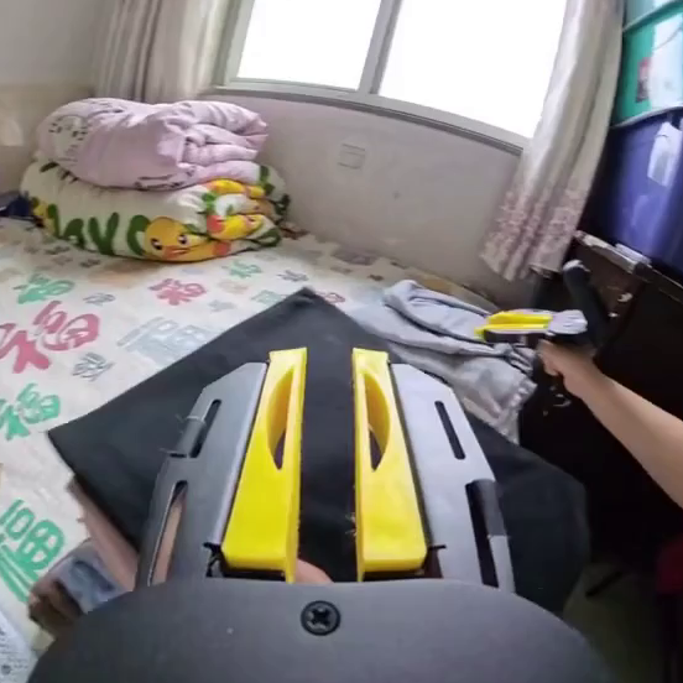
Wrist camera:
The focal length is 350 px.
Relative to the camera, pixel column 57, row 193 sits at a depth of 34.4 inches.
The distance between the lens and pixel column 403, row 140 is 44.0 inches.
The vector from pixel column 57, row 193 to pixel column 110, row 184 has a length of 11.8 inches.
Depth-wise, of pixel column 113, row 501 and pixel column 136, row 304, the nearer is pixel column 113, row 501.
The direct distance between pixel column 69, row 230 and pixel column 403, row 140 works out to 46.0 inches.
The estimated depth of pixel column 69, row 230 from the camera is 33.4 inches.
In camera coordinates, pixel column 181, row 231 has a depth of 32.3 inches.
